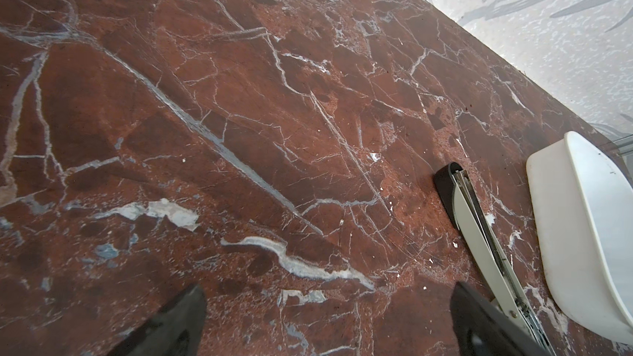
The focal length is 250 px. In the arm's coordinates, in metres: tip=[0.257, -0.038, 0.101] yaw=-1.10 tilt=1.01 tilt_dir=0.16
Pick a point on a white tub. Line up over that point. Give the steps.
White tub: at (608, 280)
Spot straight below the gripper: (262, 296)
Error right in the image ~ 0.333 m
Error up in the image ~ 0.011 m
Image right, in the arm's axes = (cos(yaw), sin(yaw)) = (cos(-1.10), sin(-1.10)) = (0.454, -0.891)
Image up, in the arm's axes = (-sin(yaw), cos(yaw)) = (0.891, 0.454)
Move = error right * image right + error up * image up = 0.333 * (0.454, -0.891) + 0.011 * (0.891, 0.454) = (0.161, -0.292) m
Target = tip + move = (0.257, -0.038) + (0.161, -0.292) = (0.418, -0.330) m
Length of the move = sqrt(0.161**2 + (-0.292)**2) = 0.333 m
Lined up before the move (within 0.02 m)? 0.333 >= 0.02, so no
